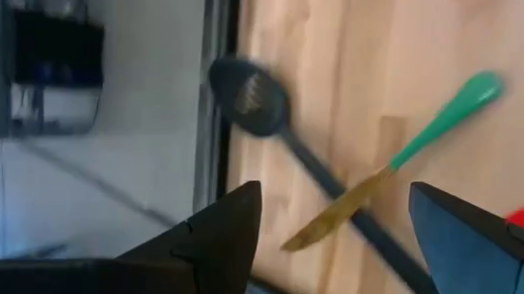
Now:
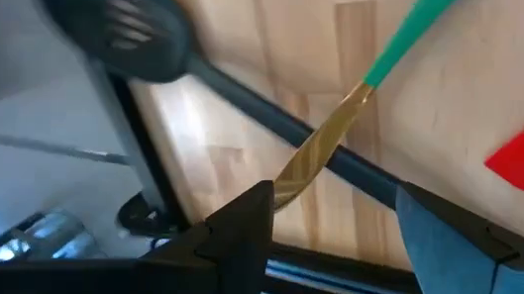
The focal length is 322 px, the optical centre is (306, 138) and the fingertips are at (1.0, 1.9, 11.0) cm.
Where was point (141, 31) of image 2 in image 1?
[257, 101]
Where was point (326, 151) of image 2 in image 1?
[351, 209]
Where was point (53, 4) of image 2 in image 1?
[215, 74]
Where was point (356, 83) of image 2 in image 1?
[384, 164]
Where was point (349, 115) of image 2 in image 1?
[373, 185]
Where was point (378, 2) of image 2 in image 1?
[410, 119]
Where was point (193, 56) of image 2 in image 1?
[283, 123]
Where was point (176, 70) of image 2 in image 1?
[272, 129]
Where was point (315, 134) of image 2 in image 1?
[346, 193]
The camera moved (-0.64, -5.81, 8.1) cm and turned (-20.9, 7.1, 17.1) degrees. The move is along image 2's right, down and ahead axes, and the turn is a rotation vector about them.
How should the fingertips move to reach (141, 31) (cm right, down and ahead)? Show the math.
Match in image 1: (257, 101)
Lens distortion: small
Without the rotation = (257, 101) rotated by (20.9, -7.1, -17.1) degrees = (178, -5)
Shift in x = 178 - 141 = 37 px
Pixels from centre = 178 - 306 = -128 px
Depth = (focal length * move right - pixels from centre * move ahead) / shift = (322 * (-0.64) - (-128) * 8.1) / 37 = (-206.08 - (-1036.8)) / 37 = 830.72 / 37 = 22.5 cm
Right of the camera ≈ -11.7 cm
Down from the camera ≈ -7.6 cm
Offset = (right, down, depth) - fingertips = (-11.7, -7.6, 22.5) - (1.0, 1.9, 11.0) = (-12.7, -9.5, 11.5) cm
If I closed now, would that point be between the fingertips? no
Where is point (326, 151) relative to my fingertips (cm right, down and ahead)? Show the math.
Match in image 1: (351, 209)
Lens distortion: small
Without the rotation = (351, 209) rotated by (20.9, -7.1, -17.1) degrees = (312, 81)
Shift in y = 81 - 151 = -70 px
Pixels from centre = 81 - 138 = -57 px
Depth = (focal length * move down - pixels from centre * move ahead) / shift = (322 * (-5.81) - (-57) * 8.1) / (-70) = (-1870.82 - (-461.7)) / (-70) = -1409.12 / (-70) = 20.1 cm
Right of the camera = (x - centre x) * depth / focal length = (326 - 306) * 20.1 / 322 = 1.2 cm
Down from the camera = (y - centre y) * depth / focal length = (151 - 138) * 20.1 / 322 = 0.8 cm
Offset = (right, down, depth) - fingertips = (1.2, 0.8, 20.1) - (1.0, 1.9, 11.0) = (0.2, -1.1, 9.1) cm
If I closed now, would that point be between the fingertips? no
